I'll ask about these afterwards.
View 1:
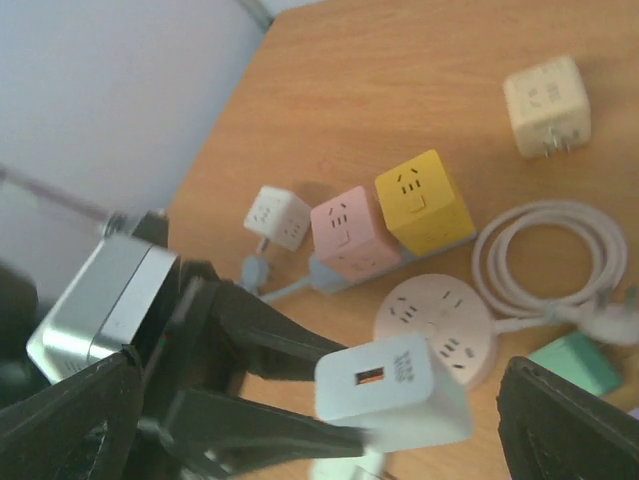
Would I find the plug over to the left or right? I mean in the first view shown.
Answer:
right
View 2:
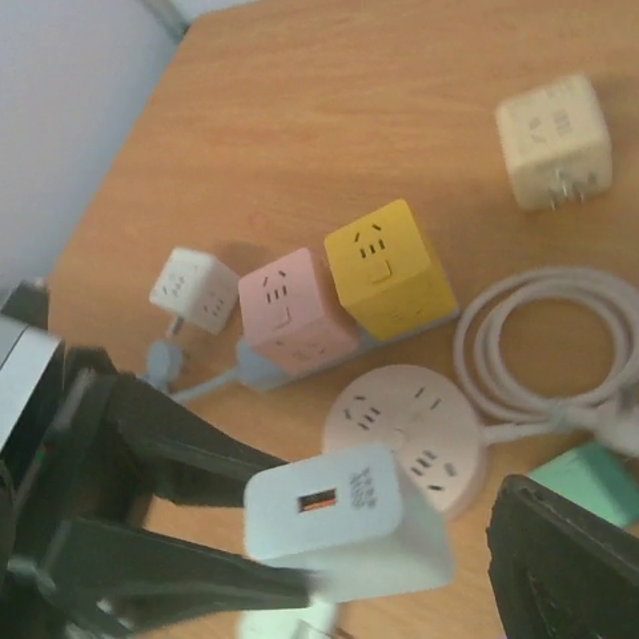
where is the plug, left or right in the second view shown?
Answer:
right
